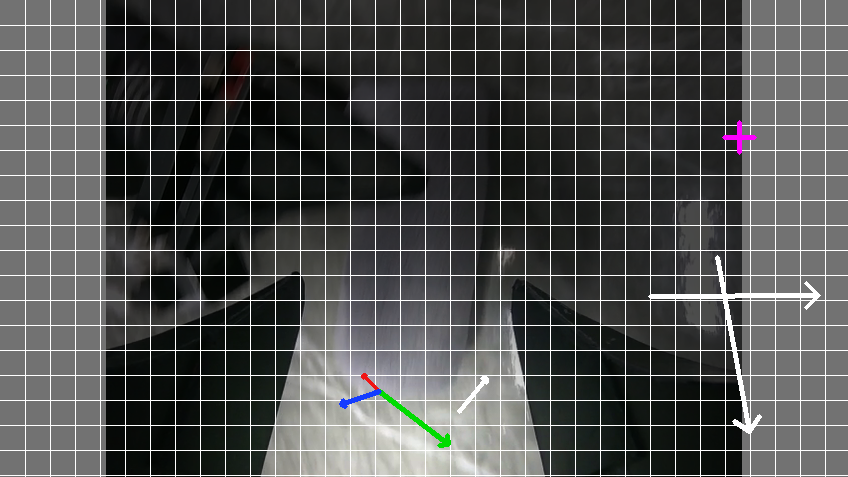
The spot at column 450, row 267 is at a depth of 0.17 m.
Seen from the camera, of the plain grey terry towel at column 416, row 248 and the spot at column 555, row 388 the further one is the plain grey terry towel at column 416, row 248.
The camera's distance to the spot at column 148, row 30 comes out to 0.18 m.
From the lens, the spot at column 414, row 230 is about 0.17 m away.
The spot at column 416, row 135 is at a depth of 0.17 m.
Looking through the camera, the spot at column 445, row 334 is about 0.17 m away.
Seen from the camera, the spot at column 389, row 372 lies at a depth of 0.17 m.
